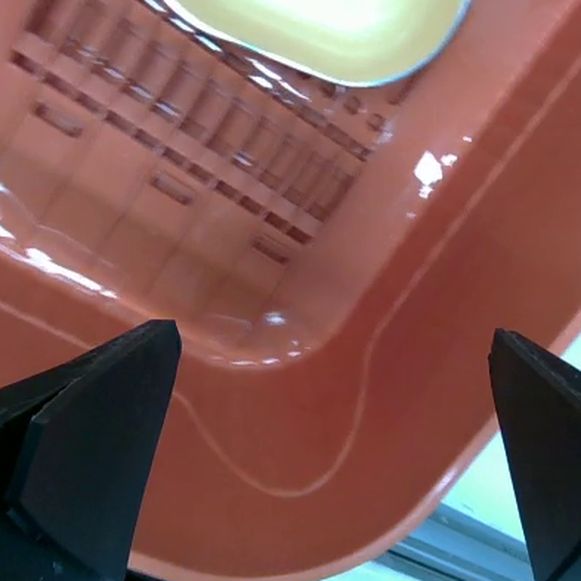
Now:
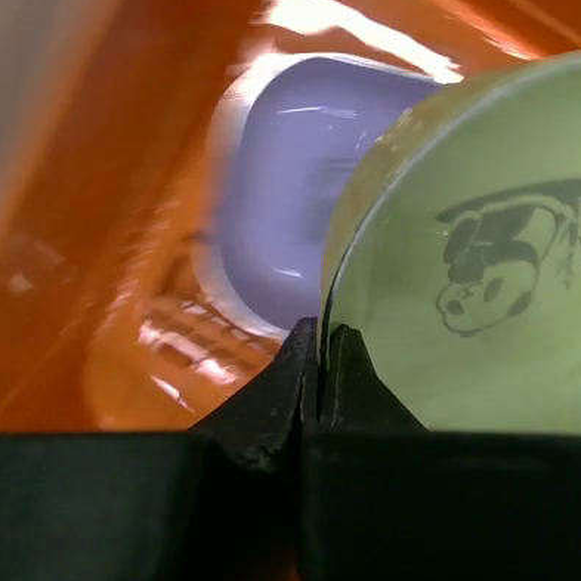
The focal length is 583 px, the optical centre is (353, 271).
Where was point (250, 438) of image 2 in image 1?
on the gripper
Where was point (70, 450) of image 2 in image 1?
on the gripper
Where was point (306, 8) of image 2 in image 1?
out of view
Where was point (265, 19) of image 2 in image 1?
out of view
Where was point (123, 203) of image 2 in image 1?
out of view
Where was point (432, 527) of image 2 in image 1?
on the gripper
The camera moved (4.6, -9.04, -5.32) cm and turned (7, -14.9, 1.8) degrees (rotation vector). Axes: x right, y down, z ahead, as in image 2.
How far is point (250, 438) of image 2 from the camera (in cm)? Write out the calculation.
In image 1: it moves with the camera, so can't triangulate
Estimated depth ≈ 7.6 cm
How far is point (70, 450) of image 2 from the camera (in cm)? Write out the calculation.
In image 1: it moves with the camera, so can't triangulate
Estimated depth ≈ 3.4 cm
